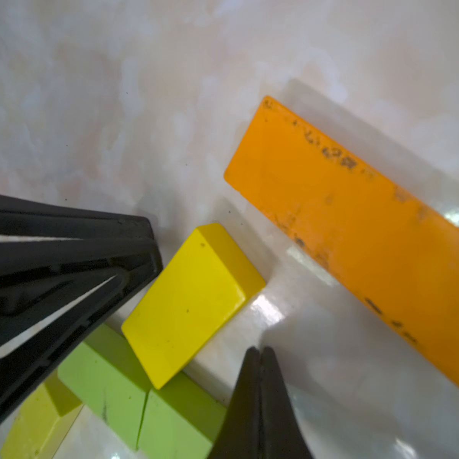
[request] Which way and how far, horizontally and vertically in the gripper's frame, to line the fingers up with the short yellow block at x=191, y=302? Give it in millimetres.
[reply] left 27 millimetres; up 23 millimetres
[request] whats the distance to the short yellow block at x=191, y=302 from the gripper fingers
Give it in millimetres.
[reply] 36 millimetres
